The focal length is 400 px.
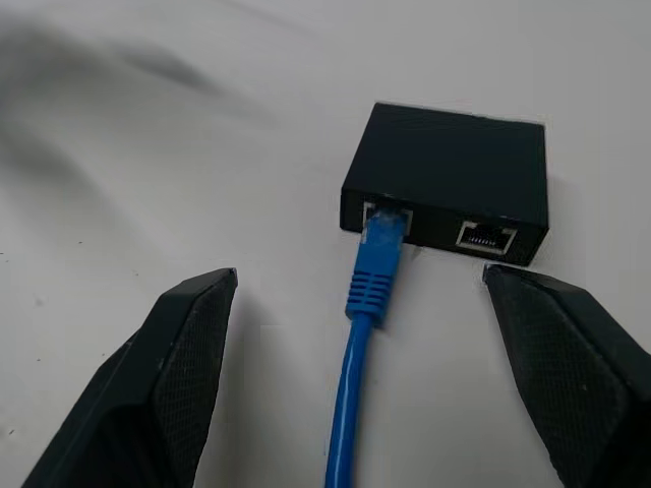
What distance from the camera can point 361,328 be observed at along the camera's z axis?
3.79 inches

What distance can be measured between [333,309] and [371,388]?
0.92 inches

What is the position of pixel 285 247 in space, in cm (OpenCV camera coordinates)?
(-1.1, 0.1, 12.1)

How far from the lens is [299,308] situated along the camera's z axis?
0.109 meters

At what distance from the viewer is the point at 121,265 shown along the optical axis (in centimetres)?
12.0

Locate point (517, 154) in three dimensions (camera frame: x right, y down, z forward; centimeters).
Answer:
(5.6, -2.6, 11.4)

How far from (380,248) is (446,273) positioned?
0.023 m

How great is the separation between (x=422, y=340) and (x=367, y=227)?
33 mm

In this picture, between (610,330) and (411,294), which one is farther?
(411,294)

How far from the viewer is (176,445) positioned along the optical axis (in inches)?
2.50

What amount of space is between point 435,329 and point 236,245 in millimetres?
62

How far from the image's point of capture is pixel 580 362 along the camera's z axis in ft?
0.212

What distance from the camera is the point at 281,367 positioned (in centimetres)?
9.9

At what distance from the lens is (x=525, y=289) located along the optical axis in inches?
3.29

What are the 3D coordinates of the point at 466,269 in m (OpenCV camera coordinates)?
(0.042, 0.008, 0.115)

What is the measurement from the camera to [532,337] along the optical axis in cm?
7.9

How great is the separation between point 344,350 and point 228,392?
1.18 inches

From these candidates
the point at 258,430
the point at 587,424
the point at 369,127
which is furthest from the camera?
the point at 369,127

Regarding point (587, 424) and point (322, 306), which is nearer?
point (587, 424)

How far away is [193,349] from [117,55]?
18.2 centimetres

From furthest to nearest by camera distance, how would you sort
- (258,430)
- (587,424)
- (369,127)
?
(369,127) → (258,430) → (587,424)

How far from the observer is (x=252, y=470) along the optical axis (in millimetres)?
86
